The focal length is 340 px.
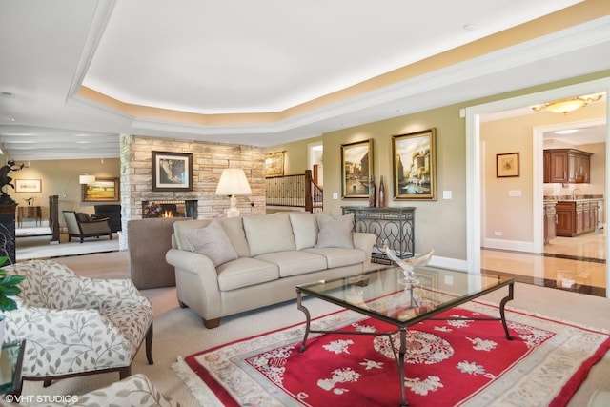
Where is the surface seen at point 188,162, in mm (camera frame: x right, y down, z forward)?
(-2544, -893, 7508)

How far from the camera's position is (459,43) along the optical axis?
3.91 m

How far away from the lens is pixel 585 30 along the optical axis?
3018 millimetres

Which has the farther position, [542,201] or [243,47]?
[542,201]

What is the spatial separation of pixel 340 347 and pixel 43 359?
1722mm

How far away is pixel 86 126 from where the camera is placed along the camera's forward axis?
6.09 metres

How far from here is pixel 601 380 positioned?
2002mm

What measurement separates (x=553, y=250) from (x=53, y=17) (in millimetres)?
8044

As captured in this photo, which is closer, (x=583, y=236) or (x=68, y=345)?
(x=68, y=345)

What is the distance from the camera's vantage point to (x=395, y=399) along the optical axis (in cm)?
181

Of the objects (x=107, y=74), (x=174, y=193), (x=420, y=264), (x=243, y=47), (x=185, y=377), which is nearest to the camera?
(x=185, y=377)

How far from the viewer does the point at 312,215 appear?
4.41m

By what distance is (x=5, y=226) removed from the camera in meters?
5.60

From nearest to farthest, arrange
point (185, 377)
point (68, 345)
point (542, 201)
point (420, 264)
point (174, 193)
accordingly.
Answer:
point (68, 345) → point (185, 377) → point (420, 264) → point (542, 201) → point (174, 193)

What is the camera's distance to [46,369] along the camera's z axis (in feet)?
5.27

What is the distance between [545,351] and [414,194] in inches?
133

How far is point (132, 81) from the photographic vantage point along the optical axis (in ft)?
16.4

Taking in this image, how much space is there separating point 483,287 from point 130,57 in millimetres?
4482

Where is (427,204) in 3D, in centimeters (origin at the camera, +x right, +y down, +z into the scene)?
(193, 1, 542)

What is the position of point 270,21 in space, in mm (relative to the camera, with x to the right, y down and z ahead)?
(-341, -1784, 3377)

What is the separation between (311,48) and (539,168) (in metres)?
4.96

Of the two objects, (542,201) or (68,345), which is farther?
(542,201)

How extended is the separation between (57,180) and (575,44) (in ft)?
48.9
